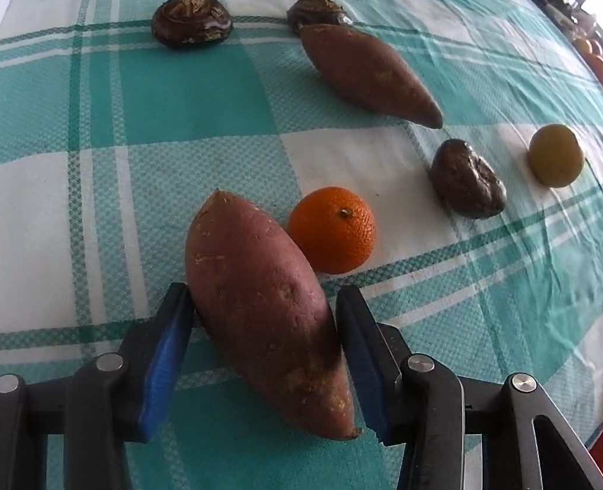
Based on this photo, what's the distance between the surface at (406, 84) and the surface at (7, 67)? -> around 22.6 cm
Please compute the straight-line distance between the surface at (347, 104) and the surface at (174, 319). -> around 15.4 cm
For this image, determine the depth of the surface at (406, 84). -> around 17.6 cm
How far off is the surface at (122, 88) from the surface at (399, 432)? -> around 18.2 cm
Tell me the distance from the viewpoint to the surface at (347, 104). -> around 19.5 cm
quick q: the surface at (194, 286) under 6 cm from the cam? (Y/N) -> N
Is it the case that the surface at (399, 432) lies farther from the camera than the surface at (7, 67)? (Y/N) -> N
which one closer to camera, the surface at (122, 88) or the surface at (174, 319)? -> the surface at (174, 319)
